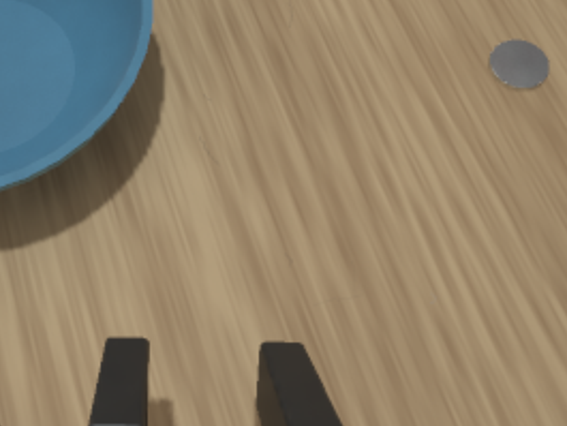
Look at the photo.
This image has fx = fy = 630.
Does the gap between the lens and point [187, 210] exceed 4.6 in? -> yes
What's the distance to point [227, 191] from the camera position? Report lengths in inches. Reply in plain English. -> Point [227, 191] sits about 8.0 in away.
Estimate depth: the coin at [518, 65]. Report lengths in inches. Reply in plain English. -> Roughly 9.2 in.
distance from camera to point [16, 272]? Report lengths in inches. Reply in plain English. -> I'd estimate 7.2 in.
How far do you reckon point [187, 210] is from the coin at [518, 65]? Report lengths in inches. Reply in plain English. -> It's about 4.8 in.
